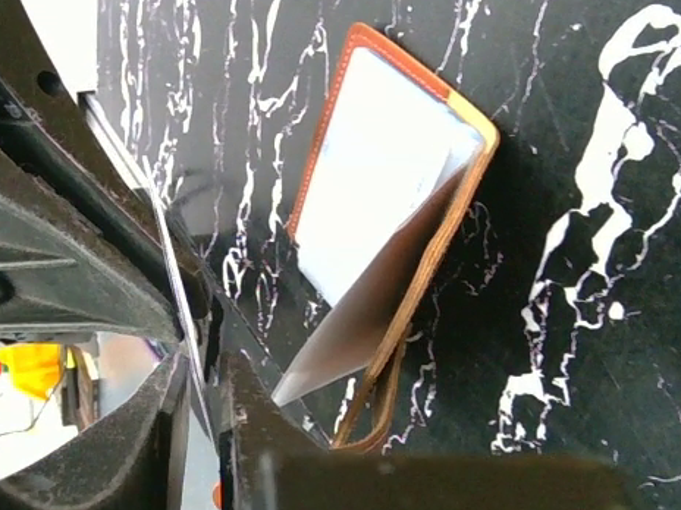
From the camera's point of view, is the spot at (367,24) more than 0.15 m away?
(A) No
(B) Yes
B
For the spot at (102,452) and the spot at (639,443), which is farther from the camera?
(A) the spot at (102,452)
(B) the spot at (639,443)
B
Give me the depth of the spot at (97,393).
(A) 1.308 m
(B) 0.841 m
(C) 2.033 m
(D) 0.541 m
B
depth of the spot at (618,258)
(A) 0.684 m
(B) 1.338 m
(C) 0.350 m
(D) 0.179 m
D
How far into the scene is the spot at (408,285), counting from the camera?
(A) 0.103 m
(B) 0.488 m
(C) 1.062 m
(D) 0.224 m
D
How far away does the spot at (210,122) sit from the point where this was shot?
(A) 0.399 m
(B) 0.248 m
A
